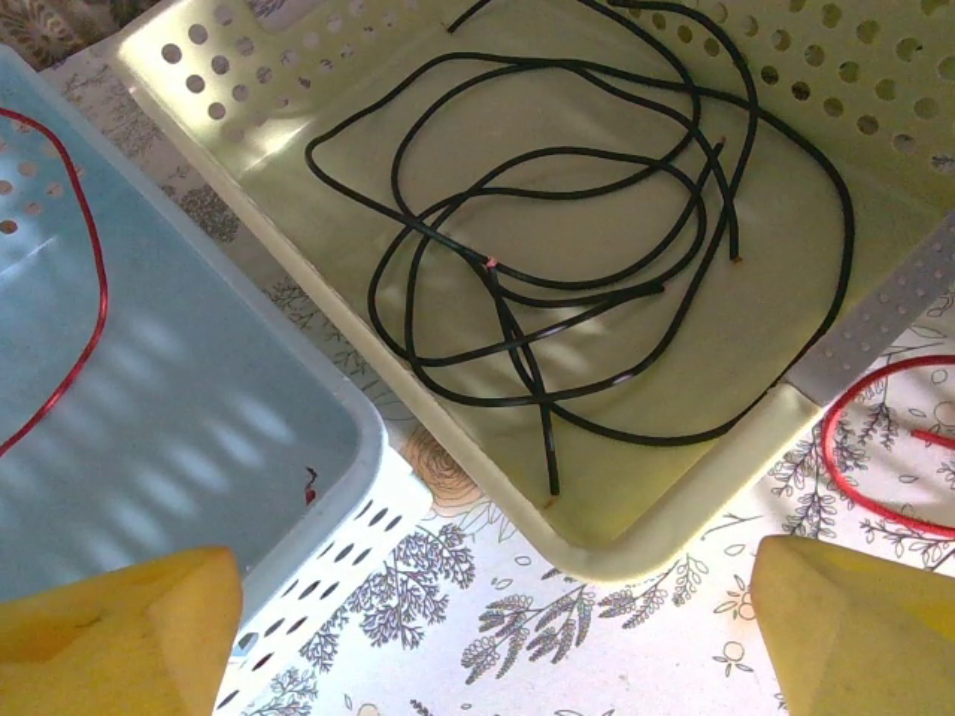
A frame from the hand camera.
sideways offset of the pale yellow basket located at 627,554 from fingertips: Right: 1.1 inches
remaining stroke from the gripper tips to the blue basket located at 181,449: 5.3 inches
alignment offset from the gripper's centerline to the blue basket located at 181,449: Left: 5.1 inches; down: 2.7 inches
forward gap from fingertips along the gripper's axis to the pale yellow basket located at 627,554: 0.8 inches
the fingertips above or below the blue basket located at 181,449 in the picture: Below
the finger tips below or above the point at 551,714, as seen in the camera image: Above
